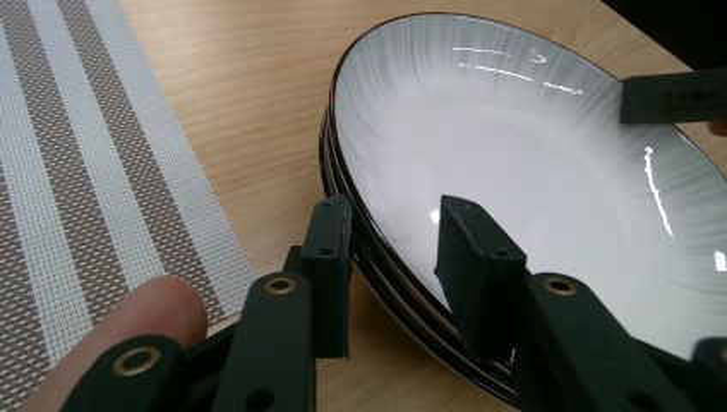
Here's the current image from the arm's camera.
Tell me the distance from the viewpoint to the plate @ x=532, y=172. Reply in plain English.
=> The distance from the camera to the plate @ x=532, y=172 is 18.5 cm.
